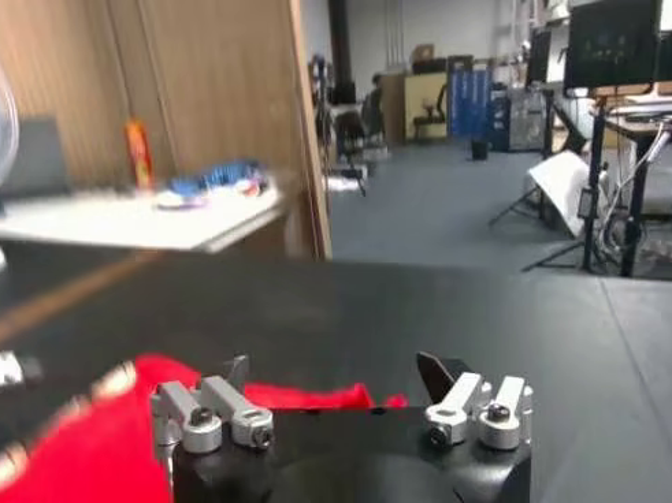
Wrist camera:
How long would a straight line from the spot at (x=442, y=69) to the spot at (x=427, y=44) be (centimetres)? Estimated: 42.1 cm.
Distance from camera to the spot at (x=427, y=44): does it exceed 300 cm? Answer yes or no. Yes.
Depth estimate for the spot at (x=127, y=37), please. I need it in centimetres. About 147.5 cm from the camera.
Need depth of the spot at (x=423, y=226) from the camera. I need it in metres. It's 3.419 m away.
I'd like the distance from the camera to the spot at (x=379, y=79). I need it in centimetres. It's 706.2 cm away.
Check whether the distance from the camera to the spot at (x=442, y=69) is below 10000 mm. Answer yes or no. Yes.
